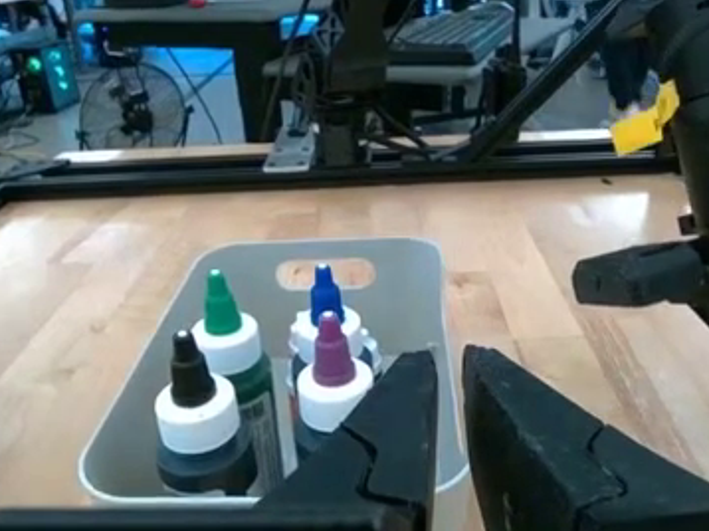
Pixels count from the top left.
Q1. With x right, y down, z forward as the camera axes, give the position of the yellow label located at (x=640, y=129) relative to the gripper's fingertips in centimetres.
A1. (11.4, -7.8, 19.8)

